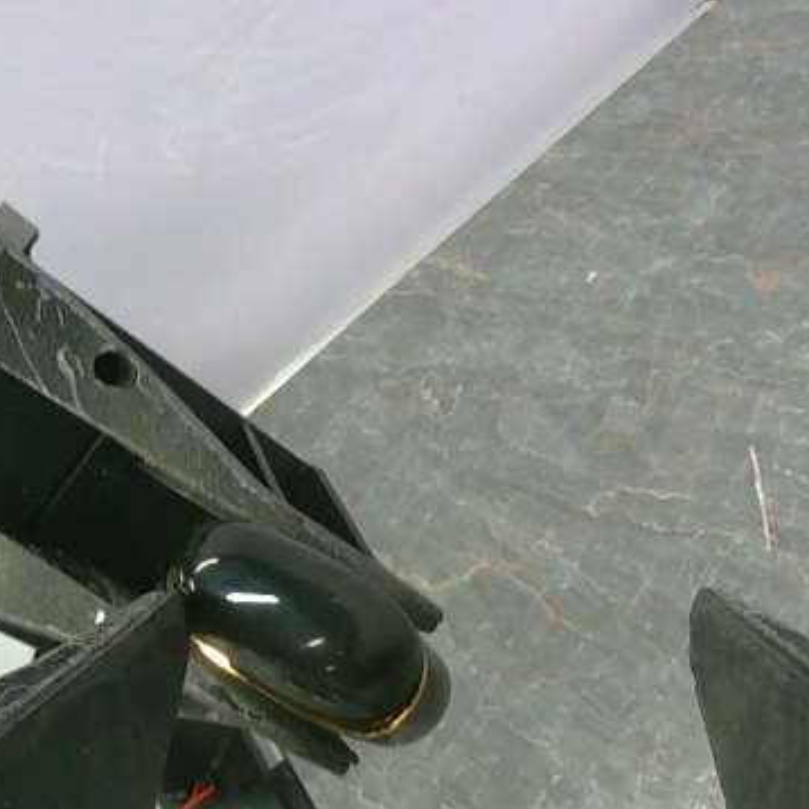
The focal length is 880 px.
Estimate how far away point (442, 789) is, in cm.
48.8
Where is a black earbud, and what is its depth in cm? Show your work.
Location: (291, 627)
Edge pixels: (176, 572), (447, 701)
Size in pixels = sqrt((447 - 176)**2 + (701 - 572)**2) = 300 px
Real size ~ 5.3 cm
Depth = focal length * real size / size in pixels = 880 * 5.3 / 300 = 15.5 cm
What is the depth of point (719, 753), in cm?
13.5
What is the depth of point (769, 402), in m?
0.53
